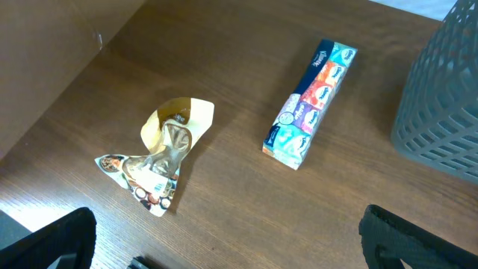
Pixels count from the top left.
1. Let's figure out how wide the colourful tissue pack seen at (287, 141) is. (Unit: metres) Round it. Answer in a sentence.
The width across the colourful tissue pack seen at (287, 141) works out to 0.07 metres.
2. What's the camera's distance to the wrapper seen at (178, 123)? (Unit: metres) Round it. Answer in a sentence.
Relative to the camera, the wrapper seen at (178, 123) sits at a depth of 0.44 metres.
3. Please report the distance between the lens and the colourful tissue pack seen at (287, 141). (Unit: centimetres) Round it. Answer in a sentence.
From where the picture was taken, the colourful tissue pack seen at (287, 141) is about 40 centimetres away.
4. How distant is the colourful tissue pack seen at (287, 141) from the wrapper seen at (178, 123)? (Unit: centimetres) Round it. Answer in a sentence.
The real-world distance between the wrapper seen at (178, 123) and the colourful tissue pack seen at (287, 141) is approximately 20 centimetres.
